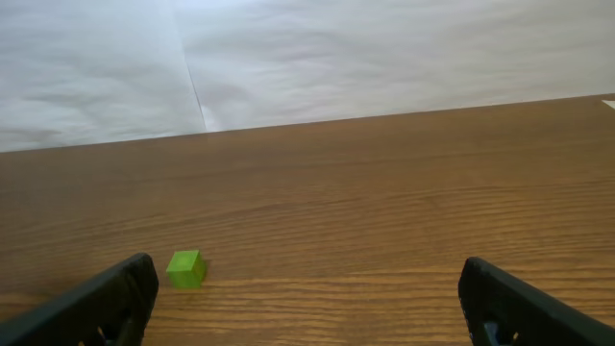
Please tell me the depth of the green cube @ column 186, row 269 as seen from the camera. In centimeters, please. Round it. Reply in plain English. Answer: The camera sees the green cube @ column 186, row 269 at a depth of 31 cm.
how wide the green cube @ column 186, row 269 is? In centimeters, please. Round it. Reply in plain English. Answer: A grasp on the green cube @ column 186, row 269 requires a jaw opening of about 4 cm.
